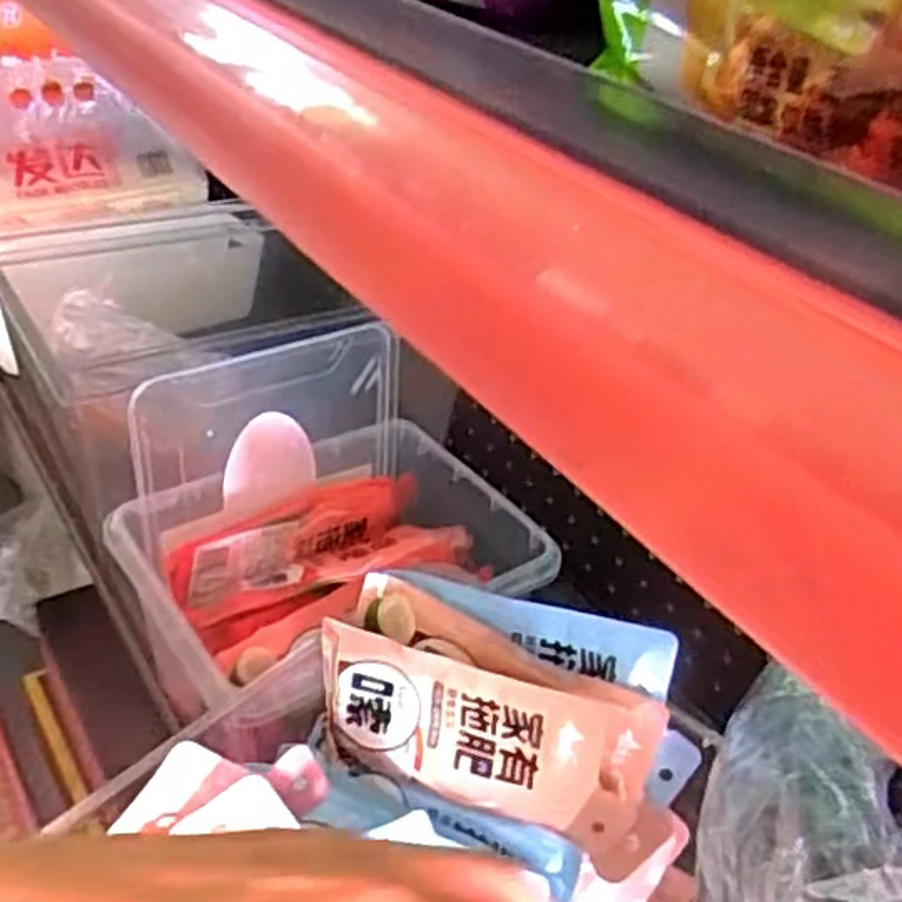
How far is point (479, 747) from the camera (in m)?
0.373
